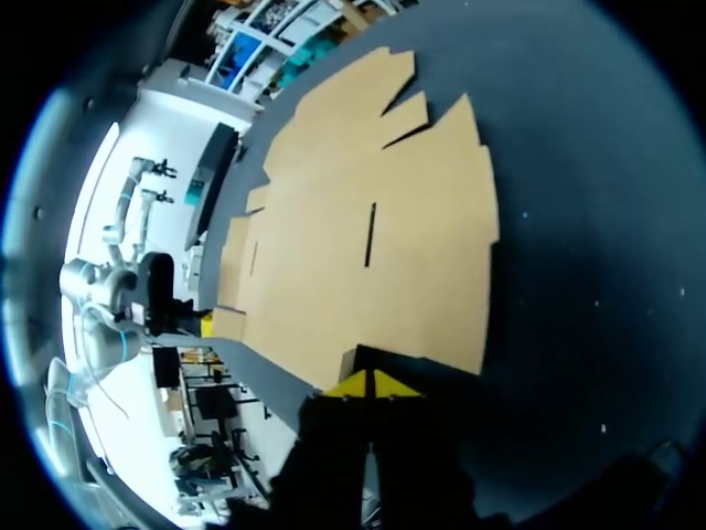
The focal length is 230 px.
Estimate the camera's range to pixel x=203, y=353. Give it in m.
Around 1.916 meters
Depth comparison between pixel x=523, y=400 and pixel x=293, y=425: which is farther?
Pixel x=293, y=425
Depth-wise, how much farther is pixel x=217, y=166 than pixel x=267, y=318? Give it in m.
Around 0.778 meters
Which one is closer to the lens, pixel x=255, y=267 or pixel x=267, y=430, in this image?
Pixel x=255, y=267
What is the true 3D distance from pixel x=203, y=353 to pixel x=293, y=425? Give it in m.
Around 2.509 meters
